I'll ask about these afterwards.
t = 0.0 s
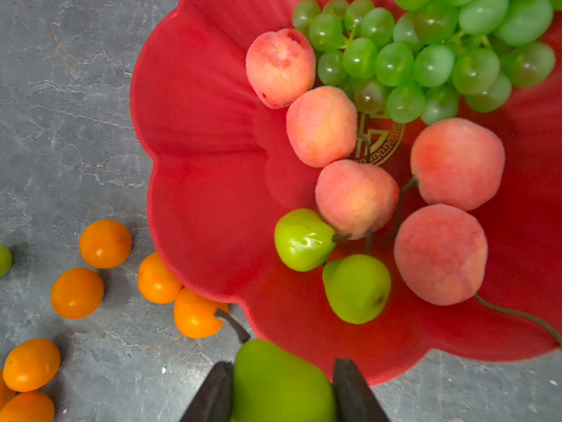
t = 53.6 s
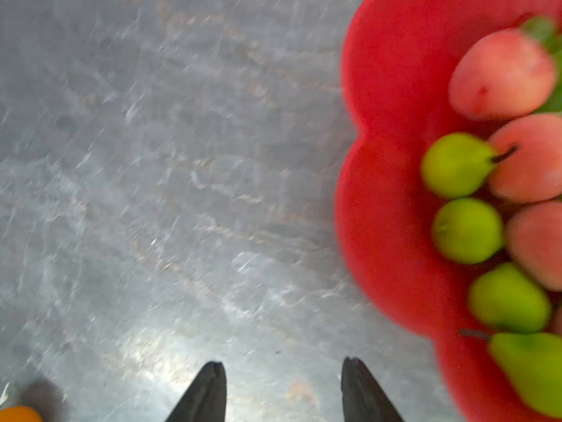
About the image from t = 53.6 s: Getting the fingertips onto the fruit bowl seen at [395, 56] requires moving six centimetres right, eight centimetres up and eleven centimetres forward.
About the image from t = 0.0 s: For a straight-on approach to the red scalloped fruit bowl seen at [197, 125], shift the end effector five centimetres left and five centimetres up.
